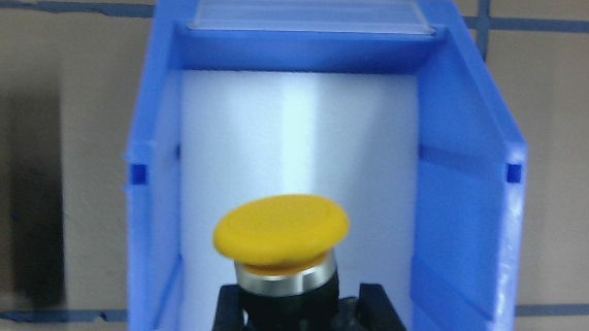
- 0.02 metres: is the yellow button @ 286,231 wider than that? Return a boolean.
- true
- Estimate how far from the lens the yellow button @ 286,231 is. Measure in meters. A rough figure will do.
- about 0.14 metres
